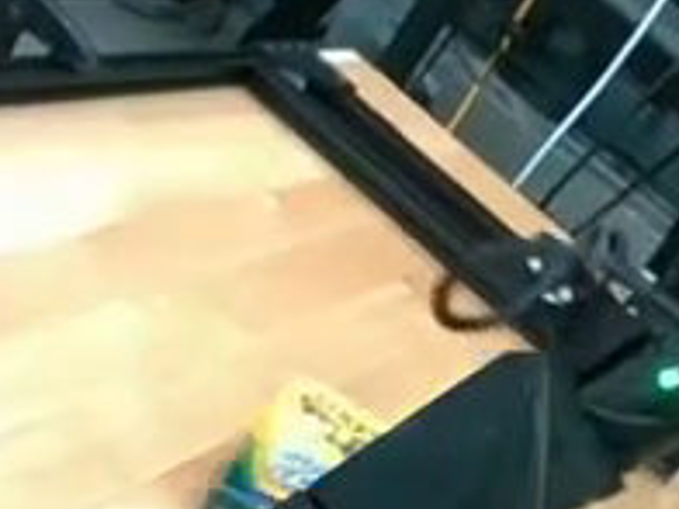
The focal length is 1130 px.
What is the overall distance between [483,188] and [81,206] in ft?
1.169

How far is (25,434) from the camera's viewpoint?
510 millimetres

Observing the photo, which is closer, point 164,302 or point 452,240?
point 164,302

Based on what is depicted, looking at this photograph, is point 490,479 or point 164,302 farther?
point 164,302

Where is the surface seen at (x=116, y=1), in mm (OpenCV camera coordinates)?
(-527, -627, 2967)

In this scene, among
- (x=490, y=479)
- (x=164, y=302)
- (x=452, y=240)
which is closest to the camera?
(x=490, y=479)

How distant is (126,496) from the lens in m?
0.508

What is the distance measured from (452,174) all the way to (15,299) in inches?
15.36

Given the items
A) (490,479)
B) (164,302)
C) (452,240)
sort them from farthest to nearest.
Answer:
(452,240) > (164,302) > (490,479)

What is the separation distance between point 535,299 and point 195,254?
245mm

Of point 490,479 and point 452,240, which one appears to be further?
point 452,240

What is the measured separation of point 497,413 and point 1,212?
55.8cm

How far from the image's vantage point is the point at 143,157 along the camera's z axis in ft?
2.359

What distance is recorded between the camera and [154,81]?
31.00 inches

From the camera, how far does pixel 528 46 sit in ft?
8.857

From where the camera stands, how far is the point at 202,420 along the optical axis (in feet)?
1.851

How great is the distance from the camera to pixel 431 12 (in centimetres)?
248.2

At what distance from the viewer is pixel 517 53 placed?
2.717m

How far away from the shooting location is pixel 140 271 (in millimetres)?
631

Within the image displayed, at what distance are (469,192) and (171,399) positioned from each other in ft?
1.271

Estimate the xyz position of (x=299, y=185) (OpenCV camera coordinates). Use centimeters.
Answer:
(-2.3, -4.7, 78.7)

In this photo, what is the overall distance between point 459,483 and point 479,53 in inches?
106.60

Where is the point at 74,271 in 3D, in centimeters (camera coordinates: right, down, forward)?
(-12.5, 0.8, 60.9)
